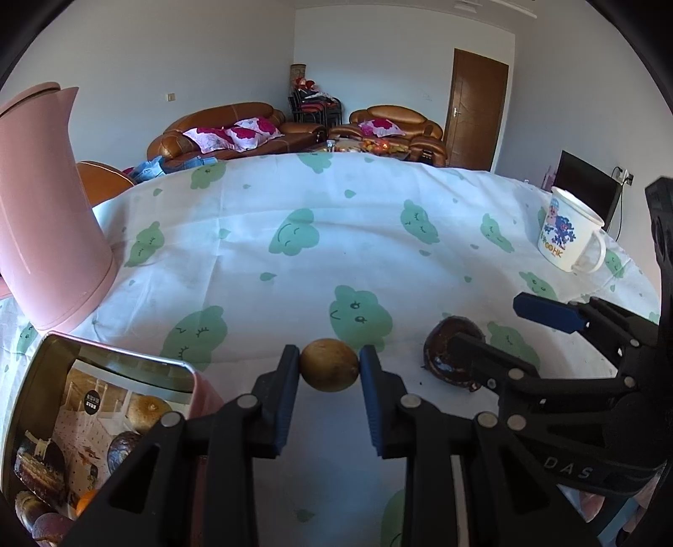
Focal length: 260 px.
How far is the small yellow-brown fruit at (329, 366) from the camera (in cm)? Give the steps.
Actual span ~ 2.4 cm
Edges: (329, 338), (329, 391)
Span in the image = 391 - 338 = 53 px
Distance from the camera = focal length * actual span / span in the image = 260 * 2.4 / 53 = 11.8 cm
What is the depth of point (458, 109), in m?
2.828
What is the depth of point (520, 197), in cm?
31.1
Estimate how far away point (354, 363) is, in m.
0.111
